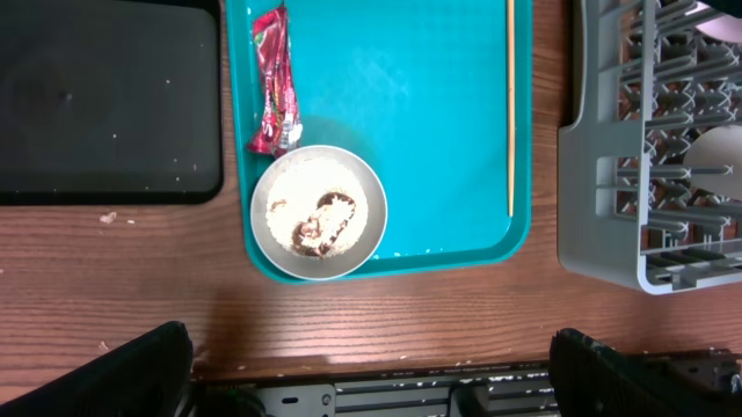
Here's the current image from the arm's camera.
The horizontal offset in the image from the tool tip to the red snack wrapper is 8.3 cm left.
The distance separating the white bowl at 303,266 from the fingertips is 25.9 cm.
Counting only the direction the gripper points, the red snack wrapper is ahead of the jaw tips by 25.1 cm.
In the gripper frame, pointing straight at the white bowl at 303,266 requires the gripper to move down.
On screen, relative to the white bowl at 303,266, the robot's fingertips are lower.
